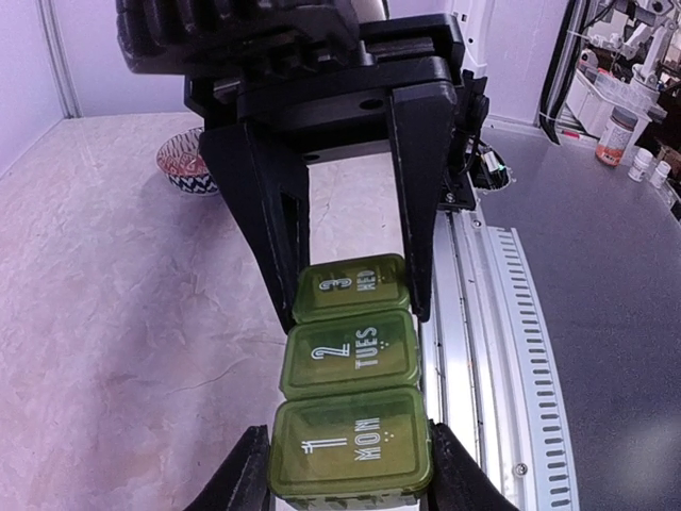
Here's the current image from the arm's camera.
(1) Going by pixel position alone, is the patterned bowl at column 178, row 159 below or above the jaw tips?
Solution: above
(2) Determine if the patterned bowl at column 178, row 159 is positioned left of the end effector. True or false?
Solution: true
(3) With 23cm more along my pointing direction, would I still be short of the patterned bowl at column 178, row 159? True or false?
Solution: true
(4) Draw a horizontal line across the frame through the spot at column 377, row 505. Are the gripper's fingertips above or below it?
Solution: above
